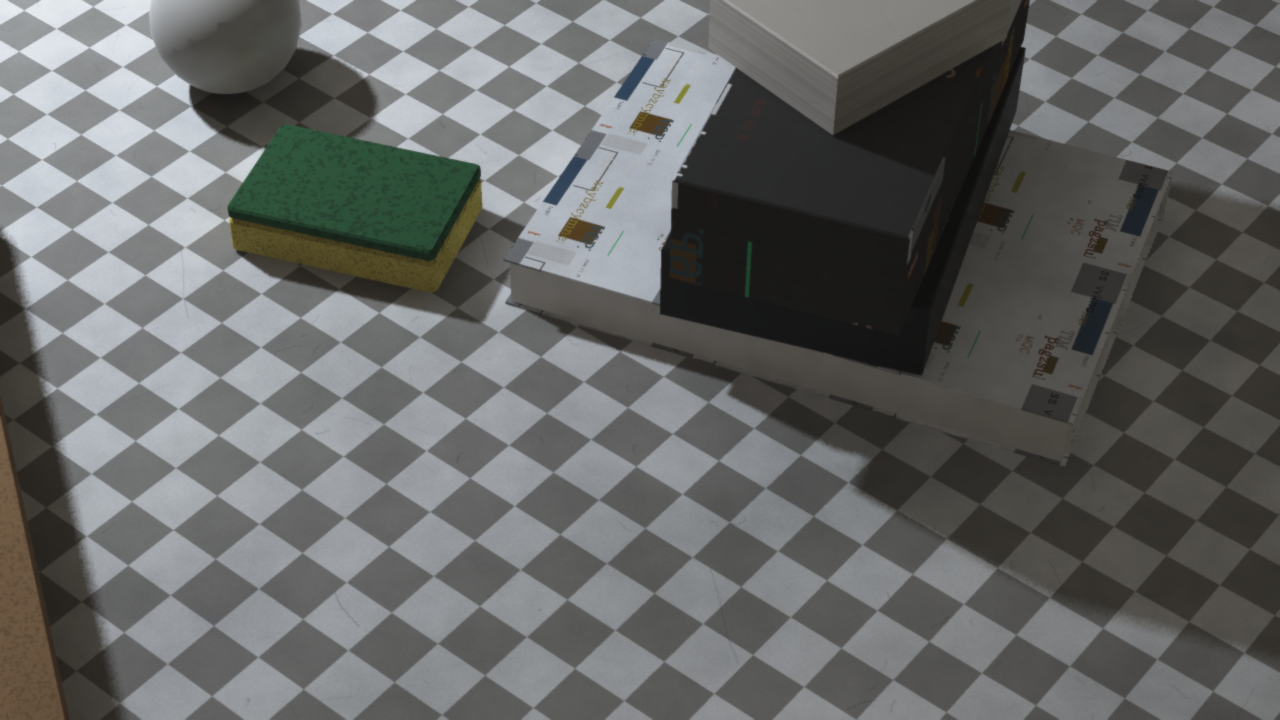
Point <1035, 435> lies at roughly 931 mm from the camera.
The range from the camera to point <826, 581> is 892 mm.
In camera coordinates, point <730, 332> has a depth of 959 mm.
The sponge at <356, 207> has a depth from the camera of 1002 mm.
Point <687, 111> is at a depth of 1049 mm.
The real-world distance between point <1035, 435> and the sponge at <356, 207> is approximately 292 mm.
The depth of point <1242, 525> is 914 mm.
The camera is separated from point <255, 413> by 950 mm.
